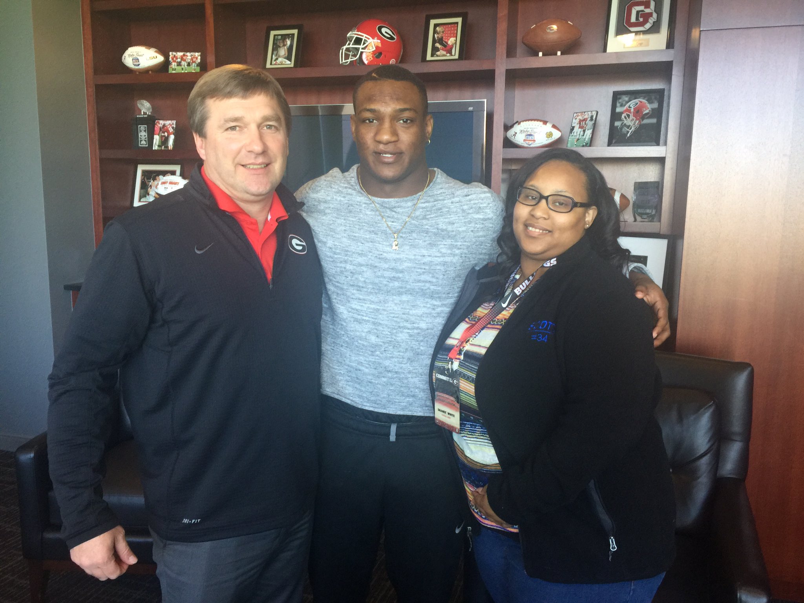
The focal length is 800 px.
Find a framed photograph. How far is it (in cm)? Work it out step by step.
Pixel: (636, 117)
Edges: (619, 145), (654, 88)
Apparent size = sqrt((654 - 619)^2 + (145 - 88)^2) = 67 px
True size: about 27.1 cm
Distance from the camera = focal length * true size / apparent size = 800 * 27.1 / 67 = 323.6 cm
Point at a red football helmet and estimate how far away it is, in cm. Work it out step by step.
Pixel: (372, 44)
Edges: (341, 51), (401, 39)
Apparent size = sqrt((401 - 341)^2 + (51 - 39)^2) = 61 px
True size: about 25.8 cm
Distance from the camera = focal length * true size / apparent size = 800 * 25.8 / 61 = 338.4 cm
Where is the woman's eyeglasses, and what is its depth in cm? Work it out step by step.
Pixel: (550, 198)
Edges: (516, 194), (590, 207)
Apparent size = sqrt((590 - 516)^2 + (207 - 194)^2) = 75 px
True size: about 17.0 cm
Distance from the camera = focal length * true size / apparent size = 800 * 17.0 / 75 = 181.3 cm
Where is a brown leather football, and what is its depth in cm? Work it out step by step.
Pixel: (550, 36)
Edges: (522, 40), (580, 32)
Apparent size = sqrt((580 - 522)^2 + (40 - 32)^2) = 59 px
True size: about 23.1 cm
Distance from the camera = focal length * true size / apparent size = 800 * 23.1 / 59 = 313.2 cm
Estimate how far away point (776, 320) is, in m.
2.626
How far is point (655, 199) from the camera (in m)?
3.247
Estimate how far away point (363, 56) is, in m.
3.377
